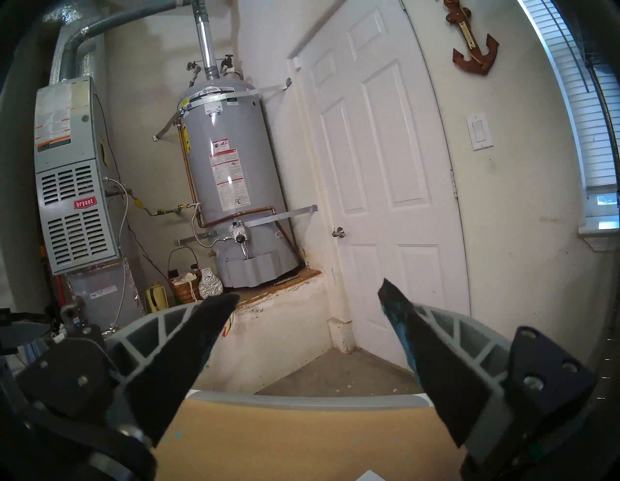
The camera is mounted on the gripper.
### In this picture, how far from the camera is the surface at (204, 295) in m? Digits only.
1.57

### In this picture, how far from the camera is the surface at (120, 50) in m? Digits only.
1.56

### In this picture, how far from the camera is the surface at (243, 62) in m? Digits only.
1.92

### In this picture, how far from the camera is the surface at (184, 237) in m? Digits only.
1.85

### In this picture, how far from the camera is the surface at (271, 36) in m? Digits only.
1.51

